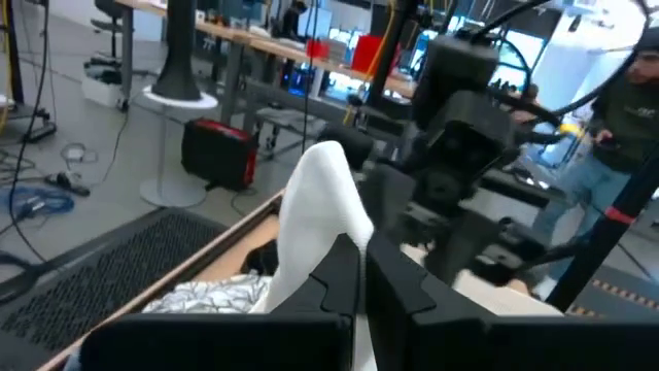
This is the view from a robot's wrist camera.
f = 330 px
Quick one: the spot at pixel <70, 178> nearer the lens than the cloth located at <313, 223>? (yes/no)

no

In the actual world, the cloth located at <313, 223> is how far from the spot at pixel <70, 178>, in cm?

243.6

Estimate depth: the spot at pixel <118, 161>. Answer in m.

2.392

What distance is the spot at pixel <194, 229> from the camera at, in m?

1.019

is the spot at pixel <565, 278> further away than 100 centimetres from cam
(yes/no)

no

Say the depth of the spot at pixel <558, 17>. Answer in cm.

403.2

